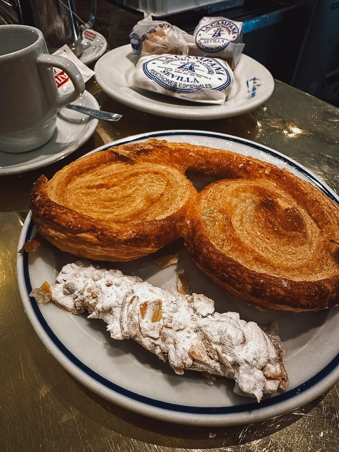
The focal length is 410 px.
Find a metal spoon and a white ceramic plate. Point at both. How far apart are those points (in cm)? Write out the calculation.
Metal spoon: pixel (95, 112), depth ≈ 35.9 cm
White ceramic plate: pixel (171, 107), depth ≈ 38.2 cm
Gap in the image plane ≈ 6.7 cm
Depth gap = 38.2 - 35.9 = 2.3 cm
Total distance = sqrt(gap in the image plane^2 + depth gap^2) = sqrt(6.7^2 + 2.3^2) = 7.1 cm
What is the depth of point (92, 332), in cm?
24.4
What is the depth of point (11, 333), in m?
0.259
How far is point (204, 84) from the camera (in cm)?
38.1
